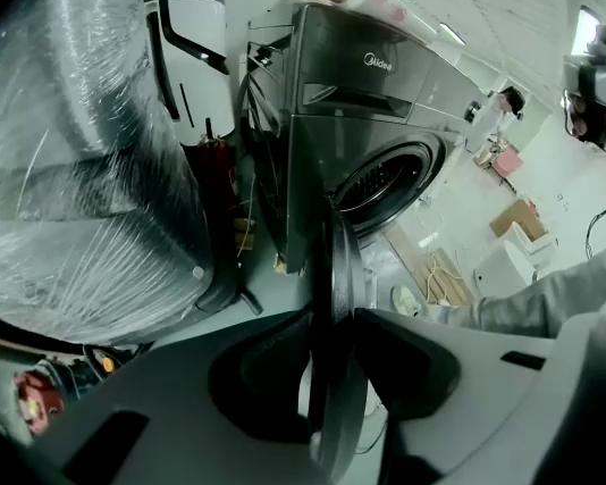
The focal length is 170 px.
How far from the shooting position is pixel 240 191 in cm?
85.4

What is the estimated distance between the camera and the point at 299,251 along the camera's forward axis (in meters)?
0.58

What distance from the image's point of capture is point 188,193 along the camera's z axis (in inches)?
17.48

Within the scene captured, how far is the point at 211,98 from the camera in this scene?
2.208ft

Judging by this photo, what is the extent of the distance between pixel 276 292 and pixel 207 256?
1.184ft

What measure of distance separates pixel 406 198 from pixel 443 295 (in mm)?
927

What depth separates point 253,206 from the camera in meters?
0.92

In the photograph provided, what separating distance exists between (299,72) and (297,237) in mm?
394

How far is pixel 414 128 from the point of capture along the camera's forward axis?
9.78 inches

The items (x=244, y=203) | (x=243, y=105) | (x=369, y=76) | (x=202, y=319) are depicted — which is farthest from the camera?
(x=244, y=203)

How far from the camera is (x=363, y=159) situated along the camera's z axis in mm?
294

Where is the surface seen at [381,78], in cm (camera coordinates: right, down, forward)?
(9.8, -21.8, 15.5)

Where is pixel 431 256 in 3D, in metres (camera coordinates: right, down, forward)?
(1.047, 0.130, 1.173)

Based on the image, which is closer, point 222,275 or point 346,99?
point 346,99

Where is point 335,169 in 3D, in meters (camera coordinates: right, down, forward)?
(0.058, -0.136, 0.297)

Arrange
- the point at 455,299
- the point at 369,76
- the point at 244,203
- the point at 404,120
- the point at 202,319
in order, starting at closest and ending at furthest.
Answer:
the point at 369,76 → the point at 404,120 → the point at 202,319 → the point at 244,203 → the point at 455,299

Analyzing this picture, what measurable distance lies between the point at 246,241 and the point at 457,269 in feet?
5.95

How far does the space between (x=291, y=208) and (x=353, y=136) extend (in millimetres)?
189

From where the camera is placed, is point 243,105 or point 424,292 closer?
point 243,105

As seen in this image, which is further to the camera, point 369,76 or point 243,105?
point 243,105

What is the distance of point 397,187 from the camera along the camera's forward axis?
1.889 ft

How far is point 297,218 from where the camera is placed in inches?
15.92

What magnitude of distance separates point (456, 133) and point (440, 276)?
3.836 ft
